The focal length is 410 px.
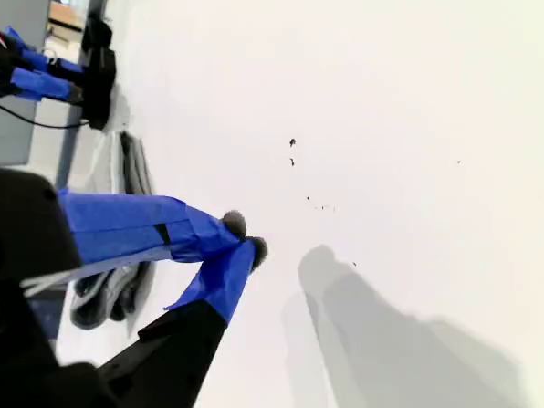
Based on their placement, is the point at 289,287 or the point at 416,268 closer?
the point at 416,268

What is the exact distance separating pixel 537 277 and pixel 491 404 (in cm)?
3.0

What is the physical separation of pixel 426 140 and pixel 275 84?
96 mm

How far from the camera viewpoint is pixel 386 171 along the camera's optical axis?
12.7cm

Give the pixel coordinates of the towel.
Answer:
[130,259]

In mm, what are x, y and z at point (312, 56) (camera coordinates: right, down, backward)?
(17, -61, -171)

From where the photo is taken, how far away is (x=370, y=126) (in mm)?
136

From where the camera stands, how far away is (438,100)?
0.375 feet

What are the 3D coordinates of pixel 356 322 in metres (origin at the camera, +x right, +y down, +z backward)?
(0.026, 0.037, -0.128)

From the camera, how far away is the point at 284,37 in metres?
0.19

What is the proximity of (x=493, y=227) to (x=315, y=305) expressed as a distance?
0.224 feet

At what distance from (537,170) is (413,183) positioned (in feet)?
0.11

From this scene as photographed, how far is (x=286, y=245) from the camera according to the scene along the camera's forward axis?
16.6 cm

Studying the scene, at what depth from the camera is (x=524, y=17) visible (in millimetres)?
97

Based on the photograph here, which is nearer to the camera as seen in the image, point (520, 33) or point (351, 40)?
point (520, 33)

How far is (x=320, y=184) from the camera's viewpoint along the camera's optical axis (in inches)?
6.05

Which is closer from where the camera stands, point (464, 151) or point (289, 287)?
point (464, 151)

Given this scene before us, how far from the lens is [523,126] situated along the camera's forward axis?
9.4 cm
